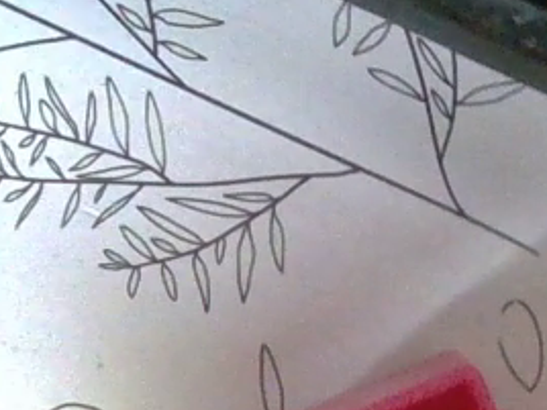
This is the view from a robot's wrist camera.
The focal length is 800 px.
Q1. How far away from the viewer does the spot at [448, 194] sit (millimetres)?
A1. approx. 96 millimetres

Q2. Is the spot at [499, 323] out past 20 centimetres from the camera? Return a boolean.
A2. false

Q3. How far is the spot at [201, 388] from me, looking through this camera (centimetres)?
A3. approx. 9.8 centimetres

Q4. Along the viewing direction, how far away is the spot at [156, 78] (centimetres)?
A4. approx. 10.3 centimetres

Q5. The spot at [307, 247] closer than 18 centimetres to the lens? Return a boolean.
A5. true

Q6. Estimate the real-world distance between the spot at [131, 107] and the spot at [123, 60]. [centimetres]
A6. approx. 0.6 centimetres

